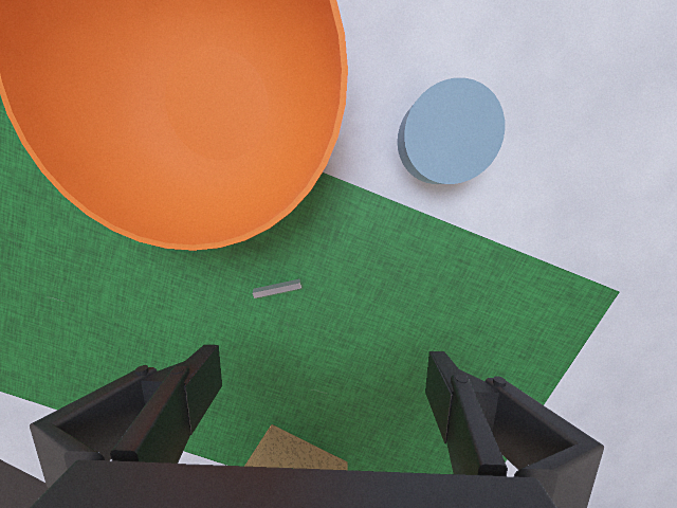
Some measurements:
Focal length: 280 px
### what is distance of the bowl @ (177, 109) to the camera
The camera is 18.4 cm from the bowl @ (177, 109).

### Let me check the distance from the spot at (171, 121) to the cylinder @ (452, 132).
I get 17.8 cm.

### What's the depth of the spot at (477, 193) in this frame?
Around 19.7 cm.

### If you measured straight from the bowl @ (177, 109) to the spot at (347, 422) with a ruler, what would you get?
Estimated: 27.0 cm.

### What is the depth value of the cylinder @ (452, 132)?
The cylinder @ (452, 132) sits about 16.6 cm away.

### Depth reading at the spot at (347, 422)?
About 24.2 cm.

